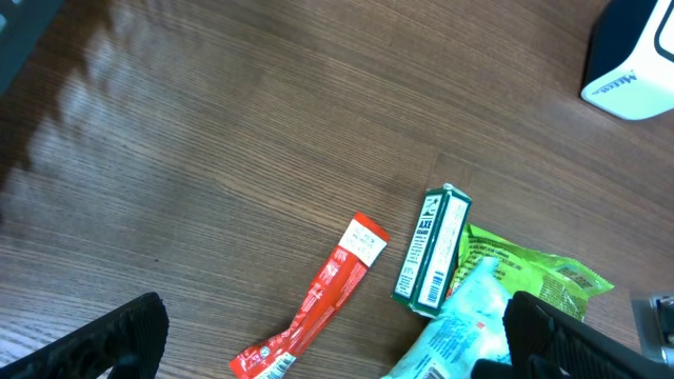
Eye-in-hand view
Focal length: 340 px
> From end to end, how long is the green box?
roughly 9.7 cm
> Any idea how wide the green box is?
roughly 3.6 cm
